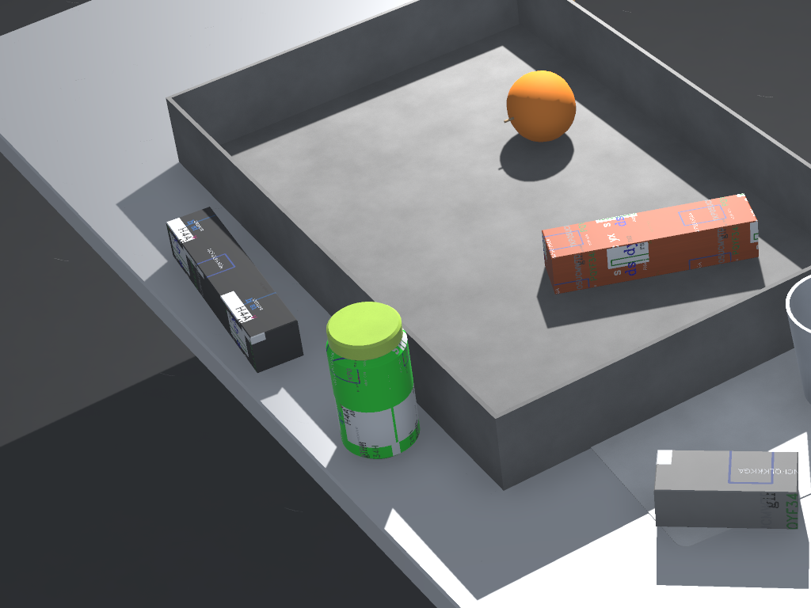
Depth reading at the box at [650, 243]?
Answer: 1.95m
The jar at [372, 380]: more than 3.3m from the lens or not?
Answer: no
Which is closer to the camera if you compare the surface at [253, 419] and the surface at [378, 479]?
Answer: the surface at [378, 479]
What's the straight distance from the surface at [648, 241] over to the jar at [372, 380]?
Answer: 0.32m
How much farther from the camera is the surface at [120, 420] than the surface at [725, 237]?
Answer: 0.92m
